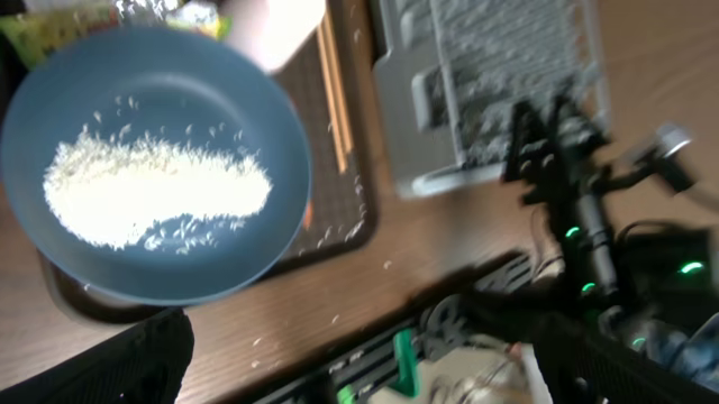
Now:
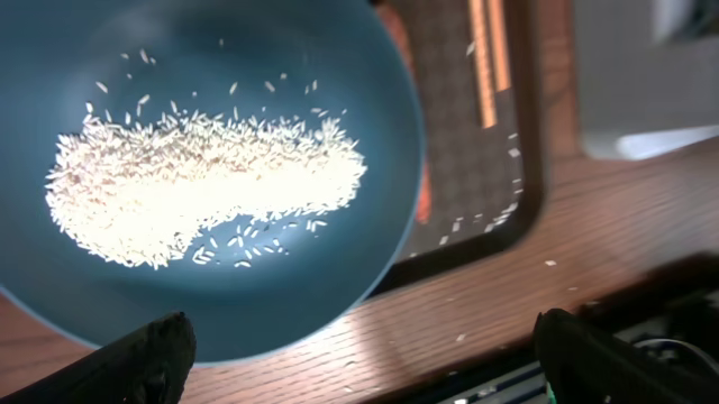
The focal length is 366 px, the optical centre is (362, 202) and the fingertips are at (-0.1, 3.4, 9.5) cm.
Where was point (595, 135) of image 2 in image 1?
[401, 182]
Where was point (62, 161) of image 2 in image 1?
[58, 160]
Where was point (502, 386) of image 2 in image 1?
[368, 350]
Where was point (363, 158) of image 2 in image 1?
[271, 179]
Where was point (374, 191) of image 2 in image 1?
[277, 204]
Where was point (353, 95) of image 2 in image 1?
[266, 141]
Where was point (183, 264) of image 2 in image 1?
[136, 248]
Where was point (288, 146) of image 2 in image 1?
[222, 168]
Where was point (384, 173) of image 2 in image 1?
[284, 192]
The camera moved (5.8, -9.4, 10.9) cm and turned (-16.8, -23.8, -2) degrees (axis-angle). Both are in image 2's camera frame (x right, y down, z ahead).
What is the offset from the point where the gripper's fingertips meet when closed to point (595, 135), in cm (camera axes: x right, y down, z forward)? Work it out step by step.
Same point in image 1: (401, 182)
Lens distortion: small
Corrected for the turn = (401, 182) rotated by (16.8, 23.8, 2) degrees = (586, 60)
Disparity in y = 60 - 135 = -75 px
Pixels from centre = 60 - 202 = -142 px
Depth = (focal length * move down - pixels from centre * move ahead) / disparity = (366 * (-9.4) - (-142) * 10.9) / (-75) = (-3440.4 - (-1547.8)) / (-75) = -1892.6 / (-75) = 25.2 cm
Right of the camera ~ 16.3 cm
Down from the camera ~ -4.7 cm
Offset = (right, down, depth) - fingertips = (16.3, -4.7, 25.2) - (-0.1, 3.4, 9.5) = (16.4, -8.1, 15.7) cm
Is that point where the fingertips would close? no
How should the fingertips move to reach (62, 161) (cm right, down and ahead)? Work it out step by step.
Same point in image 1: (58, 160)
Lens distortion: small
Corrected for the turn = (58, 160) rotated by (16.8, 23.8, 2) degrees = (249, 57)
Disparity in x = 249 - 62 = 187 px
Pixels from centre = 249 - 362 = -113 px
Depth = (focal length * move right - pixels from centre * move ahead) / disparity = (366 * 5.8 - (-113) * 10.9) / 187 = (2122.8 - (-1231.7)) / 187 = 3354.5 / 187 = 17.9 cm
Right of the camera ~ -14.9 cm
Down from the camera ~ -2.1 cm
Offset = (right, down, depth) - fingertips = (-14.9, -2.1, 17.9) - (-0.1, 3.4, 9.5) = (-14.8, -5.5, 8.4) cm
Is that point where the fingertips would close? no
